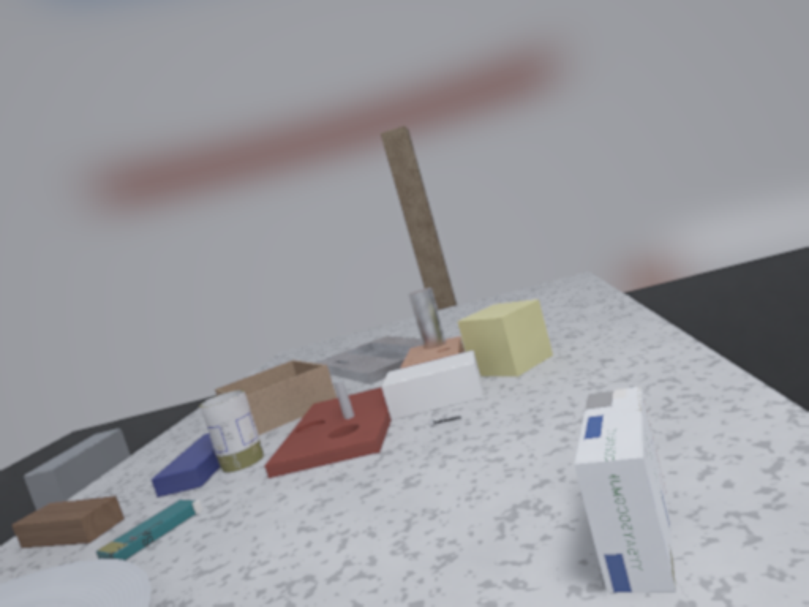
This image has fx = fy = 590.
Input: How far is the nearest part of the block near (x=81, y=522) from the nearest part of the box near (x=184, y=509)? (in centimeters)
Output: 5
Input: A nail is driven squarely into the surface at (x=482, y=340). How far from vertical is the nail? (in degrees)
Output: 90
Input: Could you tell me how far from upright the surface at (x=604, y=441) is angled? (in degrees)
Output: 90
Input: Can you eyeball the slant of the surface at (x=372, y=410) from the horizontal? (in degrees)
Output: 0
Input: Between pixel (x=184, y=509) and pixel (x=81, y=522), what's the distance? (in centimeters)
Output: 9
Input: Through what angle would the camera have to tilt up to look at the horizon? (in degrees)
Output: 7
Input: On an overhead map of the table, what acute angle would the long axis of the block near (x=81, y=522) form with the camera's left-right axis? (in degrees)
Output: 21
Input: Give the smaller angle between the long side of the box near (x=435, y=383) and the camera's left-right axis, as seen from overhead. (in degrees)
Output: 6
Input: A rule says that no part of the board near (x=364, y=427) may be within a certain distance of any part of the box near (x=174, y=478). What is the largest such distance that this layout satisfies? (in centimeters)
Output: 7
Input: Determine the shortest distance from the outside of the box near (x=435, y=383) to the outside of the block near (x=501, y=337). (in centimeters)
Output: 2
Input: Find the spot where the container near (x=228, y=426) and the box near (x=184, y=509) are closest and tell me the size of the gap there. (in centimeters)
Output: 6
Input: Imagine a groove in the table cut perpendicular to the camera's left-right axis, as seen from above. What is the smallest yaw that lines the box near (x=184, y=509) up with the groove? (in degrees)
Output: 37
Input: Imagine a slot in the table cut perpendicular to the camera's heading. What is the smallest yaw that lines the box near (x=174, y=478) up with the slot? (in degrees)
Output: 84
